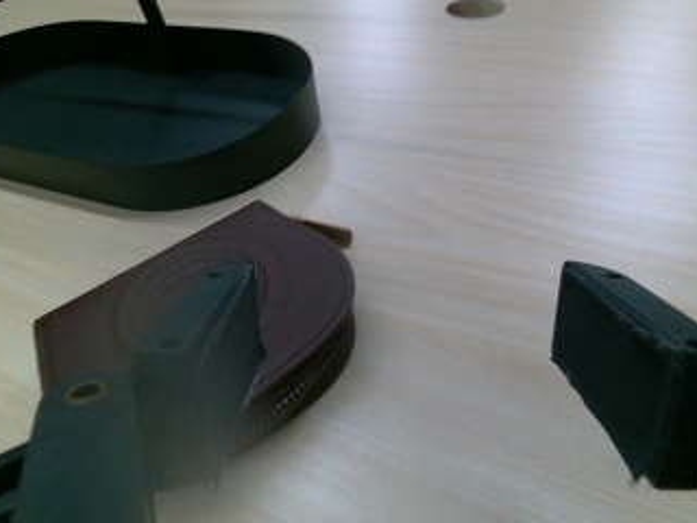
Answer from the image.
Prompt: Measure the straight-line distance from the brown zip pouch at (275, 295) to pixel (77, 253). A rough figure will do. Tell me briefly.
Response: Around 0.13 metres.

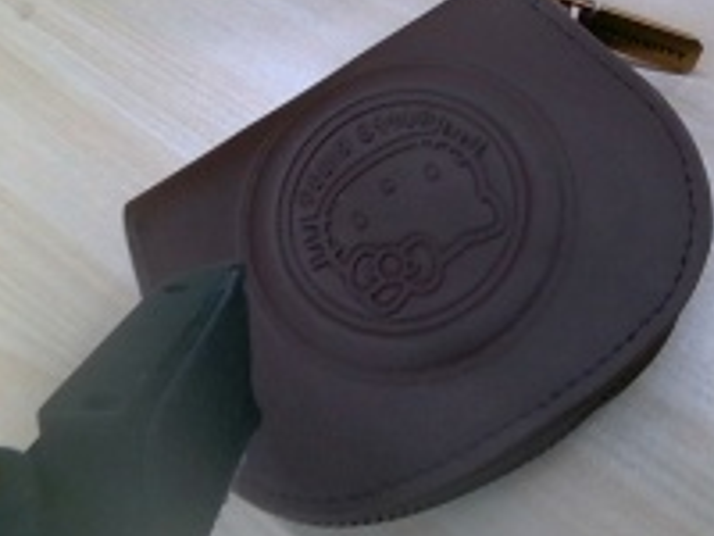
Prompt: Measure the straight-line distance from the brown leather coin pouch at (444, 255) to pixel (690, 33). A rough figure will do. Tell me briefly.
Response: Around 0.08 metres.

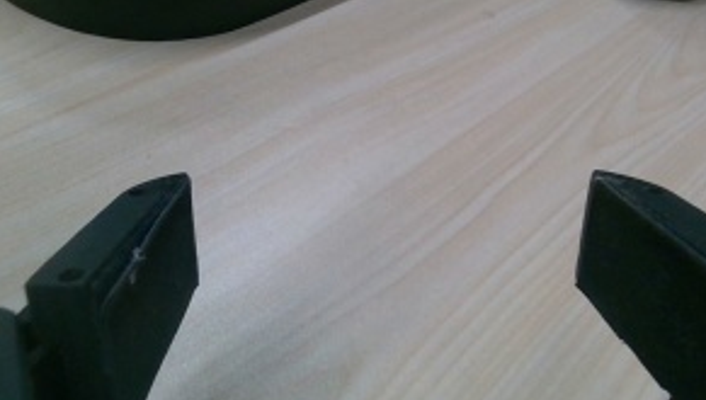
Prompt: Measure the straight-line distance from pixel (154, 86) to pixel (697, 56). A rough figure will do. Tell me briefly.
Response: Around 0.27 metres.

